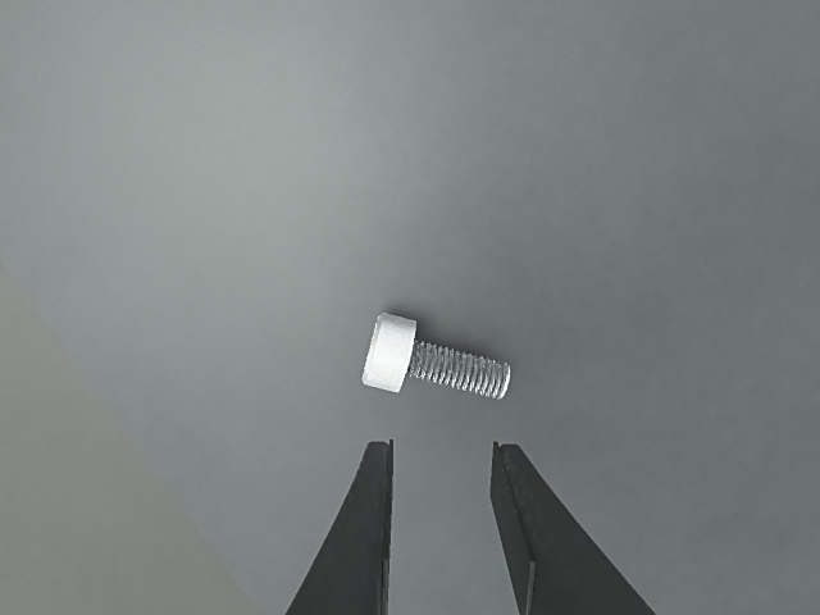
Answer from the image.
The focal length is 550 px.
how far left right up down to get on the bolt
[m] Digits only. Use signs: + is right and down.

-0.002, -0.012

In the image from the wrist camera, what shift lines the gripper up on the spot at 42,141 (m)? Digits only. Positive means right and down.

-0.117, -0.077

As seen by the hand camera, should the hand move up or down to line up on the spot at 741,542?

down

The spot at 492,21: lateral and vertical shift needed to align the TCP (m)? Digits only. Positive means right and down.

0.016, -0.110

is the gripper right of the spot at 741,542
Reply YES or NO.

NO

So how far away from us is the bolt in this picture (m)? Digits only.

0.166

